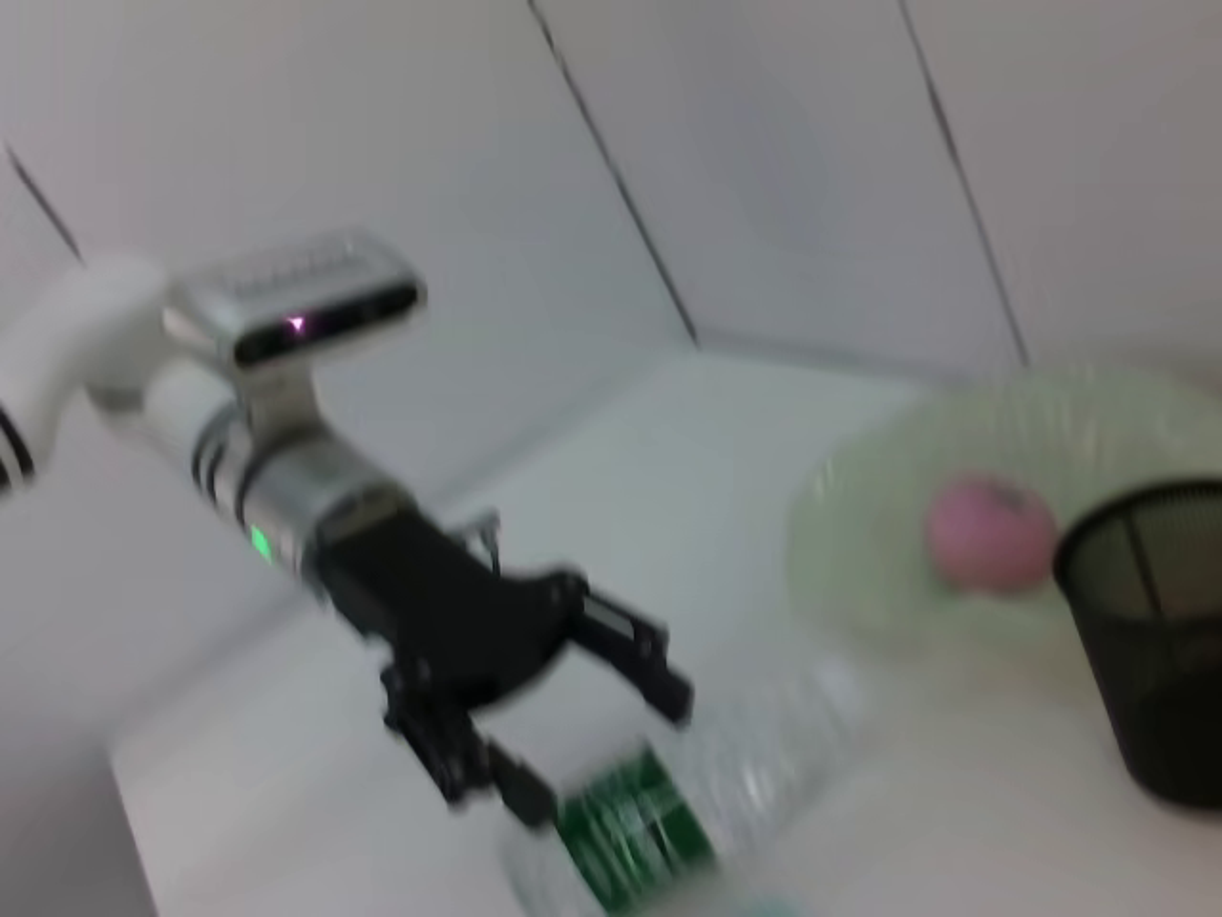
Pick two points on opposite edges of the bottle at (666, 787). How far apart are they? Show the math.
True span ≈ 5.9 cm
Edges: (638, 747), (717, 862)
Span in pixels = sqrt((717 - 638)^2 + (862 - 747)^2) = 140 px
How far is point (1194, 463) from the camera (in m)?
0.583
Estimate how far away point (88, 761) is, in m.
0.929
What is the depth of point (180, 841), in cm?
74.1
